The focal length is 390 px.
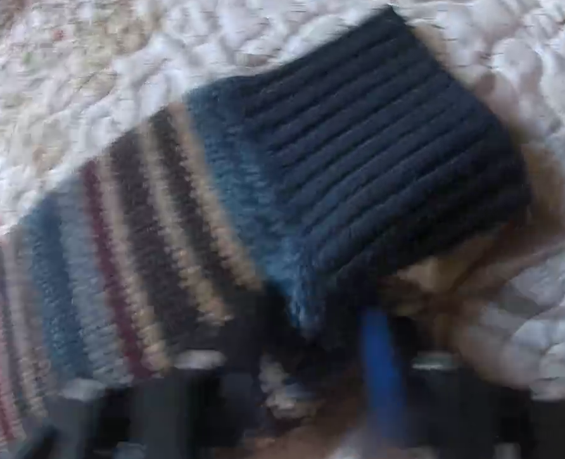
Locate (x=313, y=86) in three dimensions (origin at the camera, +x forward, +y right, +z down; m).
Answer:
(0.119, 0.010, -0.046)

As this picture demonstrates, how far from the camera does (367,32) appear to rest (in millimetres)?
119

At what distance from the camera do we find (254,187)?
0.117m

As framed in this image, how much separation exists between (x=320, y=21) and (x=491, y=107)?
7.0cm

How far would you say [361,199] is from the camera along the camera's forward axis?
9.9 cm

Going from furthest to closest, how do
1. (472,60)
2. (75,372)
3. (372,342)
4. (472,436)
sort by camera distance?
(75,372) > (472,60) > (372,342) > (472,436)

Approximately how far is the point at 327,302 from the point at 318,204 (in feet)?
0.088

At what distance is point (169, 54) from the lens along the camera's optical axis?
15.3 centimetres

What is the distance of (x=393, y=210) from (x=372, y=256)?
1.3 centimetres

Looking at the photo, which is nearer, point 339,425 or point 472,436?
point 472,436

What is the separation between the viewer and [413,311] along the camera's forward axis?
0.339 ft

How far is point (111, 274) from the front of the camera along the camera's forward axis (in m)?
0.131

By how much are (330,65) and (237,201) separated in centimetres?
5.4

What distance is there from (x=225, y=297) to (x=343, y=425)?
5.2 cm

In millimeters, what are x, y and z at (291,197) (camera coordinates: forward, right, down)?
(110, 3, -9)

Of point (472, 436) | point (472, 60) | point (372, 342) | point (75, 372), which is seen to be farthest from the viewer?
point (75, 372)

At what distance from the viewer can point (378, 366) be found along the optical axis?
7.9cm

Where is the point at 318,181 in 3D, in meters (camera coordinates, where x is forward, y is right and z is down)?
(0.108, 0.010, -0.013)

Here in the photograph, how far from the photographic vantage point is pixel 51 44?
19.7 centimetres

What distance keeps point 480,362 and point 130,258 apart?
117 millimetres

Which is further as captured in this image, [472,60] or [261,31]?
[261,31]

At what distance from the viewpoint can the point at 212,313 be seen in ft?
0.378

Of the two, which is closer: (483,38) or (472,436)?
(472,436)
